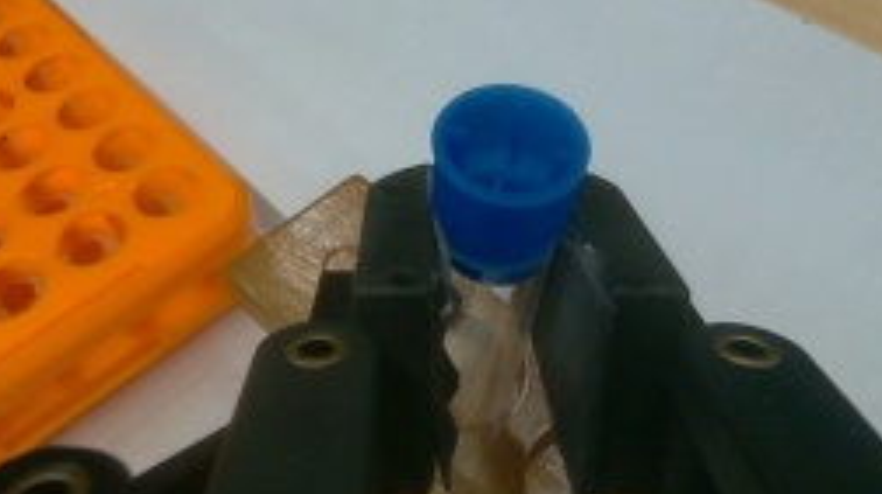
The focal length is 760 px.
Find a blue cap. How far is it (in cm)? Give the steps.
Position in the image: (509, 131)
Opposite edges: (435, 183), (579, 183)
Size in pixels = 579 - 435 = 144 px
Real size ≈ 1.3 cm
Depth = focal length × real size / size in pixels = 760 × 1.3 / 144 = 6.9 cm
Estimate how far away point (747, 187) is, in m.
0.27
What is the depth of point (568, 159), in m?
0.07
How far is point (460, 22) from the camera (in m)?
0.33
